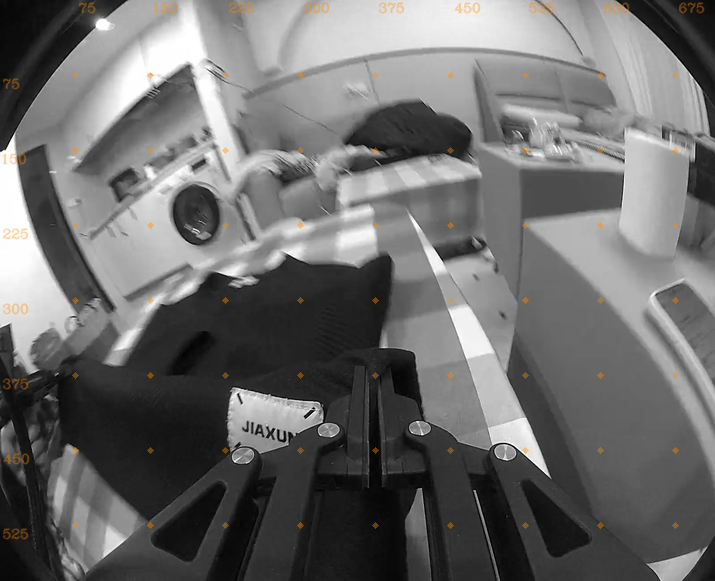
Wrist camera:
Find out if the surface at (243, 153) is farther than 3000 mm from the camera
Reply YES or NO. NO
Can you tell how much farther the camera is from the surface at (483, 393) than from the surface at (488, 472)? about 127 mm
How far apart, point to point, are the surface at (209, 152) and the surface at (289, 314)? about 1870 mm
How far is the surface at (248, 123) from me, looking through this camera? about 1607 mm
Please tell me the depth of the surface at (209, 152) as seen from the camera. about 1441 mm
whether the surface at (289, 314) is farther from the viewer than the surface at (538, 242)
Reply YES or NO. YES
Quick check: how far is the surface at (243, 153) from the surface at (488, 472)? about 2138 mm
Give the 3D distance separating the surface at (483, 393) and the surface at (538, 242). about 174 mm
